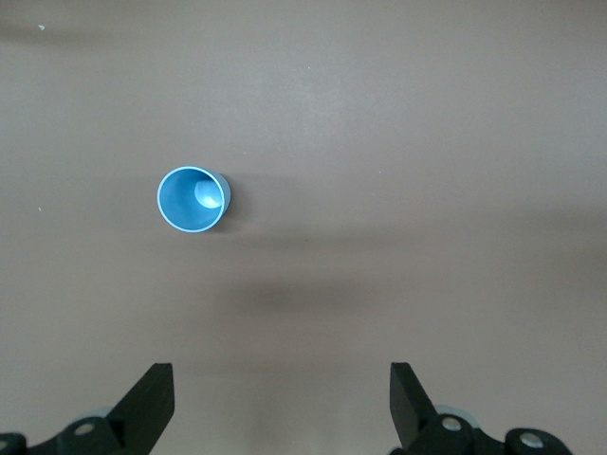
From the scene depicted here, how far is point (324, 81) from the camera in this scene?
495mm

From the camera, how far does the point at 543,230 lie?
0.549 m

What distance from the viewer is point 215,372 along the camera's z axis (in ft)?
1.937

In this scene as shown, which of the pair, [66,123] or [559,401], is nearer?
[66,123]

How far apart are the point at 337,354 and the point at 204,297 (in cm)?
22.8

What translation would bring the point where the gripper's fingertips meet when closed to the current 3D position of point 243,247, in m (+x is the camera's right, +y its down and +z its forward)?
(-0.083, -0.038, 0.382)

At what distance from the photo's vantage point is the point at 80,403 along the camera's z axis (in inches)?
23.54

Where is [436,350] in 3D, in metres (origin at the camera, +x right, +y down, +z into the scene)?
(0.209, 0.191, 0.588)

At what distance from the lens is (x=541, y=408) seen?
615 mm

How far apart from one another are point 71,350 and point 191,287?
223 millimetres

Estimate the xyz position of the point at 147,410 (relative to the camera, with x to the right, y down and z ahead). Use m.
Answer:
(-0.055, 0.062, 0.126)

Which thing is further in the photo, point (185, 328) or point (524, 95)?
point (185, 328)

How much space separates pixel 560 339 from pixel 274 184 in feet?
1.705

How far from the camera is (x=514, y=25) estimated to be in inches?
19.06

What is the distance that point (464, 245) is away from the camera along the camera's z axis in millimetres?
552

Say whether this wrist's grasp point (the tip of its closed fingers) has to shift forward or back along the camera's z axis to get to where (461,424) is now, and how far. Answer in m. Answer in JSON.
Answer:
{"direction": "back", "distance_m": 0.062}

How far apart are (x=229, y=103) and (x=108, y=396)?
1.656 feet

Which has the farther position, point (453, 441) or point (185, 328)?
point (185, 328)

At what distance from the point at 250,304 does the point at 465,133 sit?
1.317 ft

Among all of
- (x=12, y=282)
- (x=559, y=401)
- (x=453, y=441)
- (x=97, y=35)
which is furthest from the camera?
(x=559, y=401)

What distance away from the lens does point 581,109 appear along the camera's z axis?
1.674ft

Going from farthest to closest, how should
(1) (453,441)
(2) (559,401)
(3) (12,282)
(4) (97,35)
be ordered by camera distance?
(2) (559,401)
(3) (12,282)
(4) (97,35)
(1) (453,441)

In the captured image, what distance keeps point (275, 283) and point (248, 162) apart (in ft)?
0.607

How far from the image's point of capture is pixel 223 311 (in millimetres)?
568

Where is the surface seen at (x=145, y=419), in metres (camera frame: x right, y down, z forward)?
(-0.055, 0.064, 0.124)

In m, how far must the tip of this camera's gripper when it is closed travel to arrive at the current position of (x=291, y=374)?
0.461

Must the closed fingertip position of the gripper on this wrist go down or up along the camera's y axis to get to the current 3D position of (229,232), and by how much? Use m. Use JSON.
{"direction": "up", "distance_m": 0.061}
